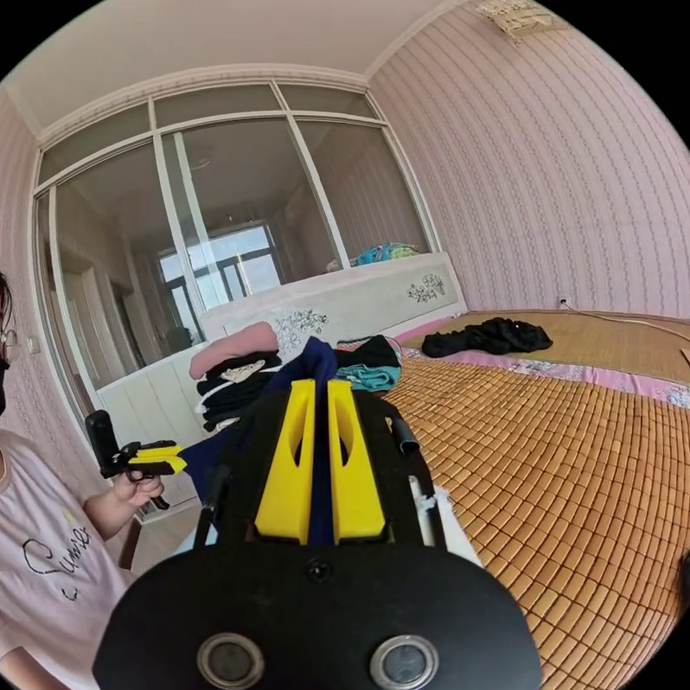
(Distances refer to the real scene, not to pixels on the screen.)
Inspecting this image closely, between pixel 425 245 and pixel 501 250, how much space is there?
678 mm

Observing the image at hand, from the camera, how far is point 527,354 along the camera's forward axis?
2.774 ft

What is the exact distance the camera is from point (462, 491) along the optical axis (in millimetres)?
377

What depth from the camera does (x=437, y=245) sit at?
76.24 inches

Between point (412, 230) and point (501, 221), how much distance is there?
81.2 cm

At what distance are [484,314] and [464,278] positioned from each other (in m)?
0.376

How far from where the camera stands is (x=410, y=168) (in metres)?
1.798

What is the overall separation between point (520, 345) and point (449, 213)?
4.514ft

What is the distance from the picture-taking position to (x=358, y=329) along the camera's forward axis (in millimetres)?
1480

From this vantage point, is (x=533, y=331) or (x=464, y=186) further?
(x=464, y=186)

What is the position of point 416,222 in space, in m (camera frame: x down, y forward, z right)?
(-1.096, 2.013, 0.645)

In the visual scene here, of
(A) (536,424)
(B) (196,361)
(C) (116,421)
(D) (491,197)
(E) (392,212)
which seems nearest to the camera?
(A) (536,424)

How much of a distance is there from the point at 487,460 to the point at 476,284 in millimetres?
1720

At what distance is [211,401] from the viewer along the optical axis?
75.9 centimetres

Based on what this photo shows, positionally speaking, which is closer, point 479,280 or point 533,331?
point 533,331

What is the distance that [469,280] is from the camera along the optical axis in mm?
1834

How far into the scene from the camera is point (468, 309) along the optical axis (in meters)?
1.934

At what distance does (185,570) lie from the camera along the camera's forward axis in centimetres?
3.1

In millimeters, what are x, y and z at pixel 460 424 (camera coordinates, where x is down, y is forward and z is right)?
(199, 577, 307)

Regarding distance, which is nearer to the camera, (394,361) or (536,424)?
(536,424)

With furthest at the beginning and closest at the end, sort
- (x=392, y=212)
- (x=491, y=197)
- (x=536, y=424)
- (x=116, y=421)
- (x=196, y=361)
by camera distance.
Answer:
(x=392, y=212), (x=491, y=197), (x=116, y=421), (x=196, y=361), (x=536, y=424)

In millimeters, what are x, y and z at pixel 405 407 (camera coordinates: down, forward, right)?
(194, 743, 194)

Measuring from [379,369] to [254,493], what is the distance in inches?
31.09
